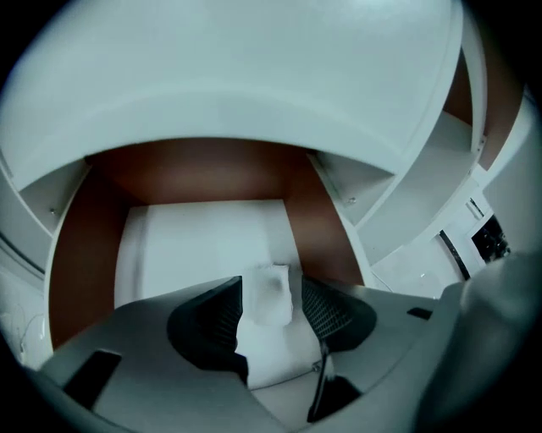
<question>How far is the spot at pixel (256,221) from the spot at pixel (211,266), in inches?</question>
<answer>Roughly 3.6 inches</answer>
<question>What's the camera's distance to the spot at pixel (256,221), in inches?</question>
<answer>Roughly 7.8 inches</answer>
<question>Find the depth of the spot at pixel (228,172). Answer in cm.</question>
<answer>Roughly 16.2 centimeters</answer>
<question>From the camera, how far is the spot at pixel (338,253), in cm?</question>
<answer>Roughly 11.1 centimeters</answer>
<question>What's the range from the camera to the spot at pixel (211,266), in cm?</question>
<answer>Roughly 15.9 centimeters</answer>
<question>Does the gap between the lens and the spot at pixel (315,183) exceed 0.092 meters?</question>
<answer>Yes</answer>
